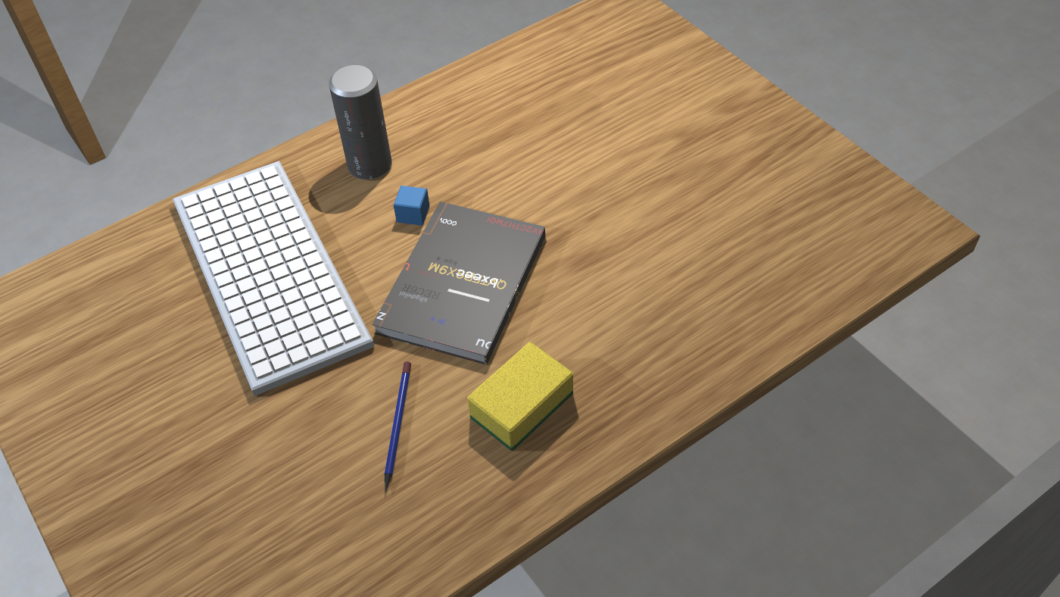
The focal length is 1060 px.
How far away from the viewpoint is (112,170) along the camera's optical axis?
2.281m

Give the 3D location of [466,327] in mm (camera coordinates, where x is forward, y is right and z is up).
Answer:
(1093, -66, -30)

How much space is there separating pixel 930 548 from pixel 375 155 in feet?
2.487

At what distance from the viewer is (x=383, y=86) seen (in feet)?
7.964

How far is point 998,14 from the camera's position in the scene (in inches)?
99.46

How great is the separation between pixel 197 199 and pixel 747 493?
101.7cm

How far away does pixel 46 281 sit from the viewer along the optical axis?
1.170 m

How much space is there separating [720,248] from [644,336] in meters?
0.150

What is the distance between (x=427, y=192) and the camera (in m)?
1.204

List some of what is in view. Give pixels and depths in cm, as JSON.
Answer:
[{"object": "pen", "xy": [397, 423], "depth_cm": 103.3}, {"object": "book", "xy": [460, 282], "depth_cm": 113.0}]

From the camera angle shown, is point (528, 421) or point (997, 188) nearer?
point (528, 421)

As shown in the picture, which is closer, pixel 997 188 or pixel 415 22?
pixel 997 188

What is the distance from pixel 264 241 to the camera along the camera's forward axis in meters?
1.175

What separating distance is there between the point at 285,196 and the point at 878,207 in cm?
67.7

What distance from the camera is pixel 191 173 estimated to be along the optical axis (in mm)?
2268

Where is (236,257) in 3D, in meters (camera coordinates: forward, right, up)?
(1.162, -0.321, 0.045)

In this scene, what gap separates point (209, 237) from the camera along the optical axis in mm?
1184

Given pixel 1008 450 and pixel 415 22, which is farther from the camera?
pixel 415 22
